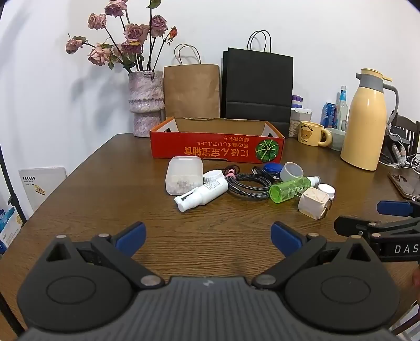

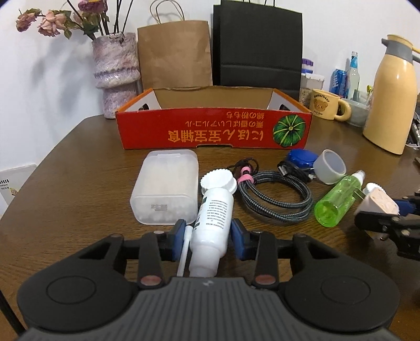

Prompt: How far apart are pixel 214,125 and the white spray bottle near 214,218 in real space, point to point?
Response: 19.5 cm.

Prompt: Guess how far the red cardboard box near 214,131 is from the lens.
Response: 30.7 cm.

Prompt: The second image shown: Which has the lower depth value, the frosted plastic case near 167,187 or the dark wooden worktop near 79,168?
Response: The frosted plastic case.

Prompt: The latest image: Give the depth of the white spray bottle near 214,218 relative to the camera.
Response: 13.9 cm.

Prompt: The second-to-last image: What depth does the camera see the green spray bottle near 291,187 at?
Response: 31.3 cm.

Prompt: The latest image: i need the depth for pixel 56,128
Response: 56.5 cm.

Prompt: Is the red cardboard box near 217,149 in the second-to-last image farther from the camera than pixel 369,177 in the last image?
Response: Yep.

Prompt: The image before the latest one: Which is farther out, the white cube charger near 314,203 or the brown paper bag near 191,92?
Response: The brown paper bag.

